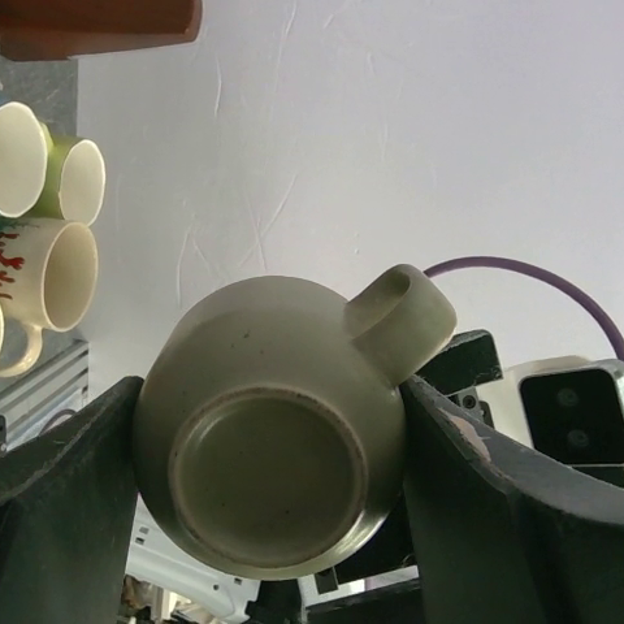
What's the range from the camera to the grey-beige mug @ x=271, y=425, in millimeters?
About 107 mm from the camera.
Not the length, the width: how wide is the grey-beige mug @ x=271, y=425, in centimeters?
Looks like 5.5 cm.
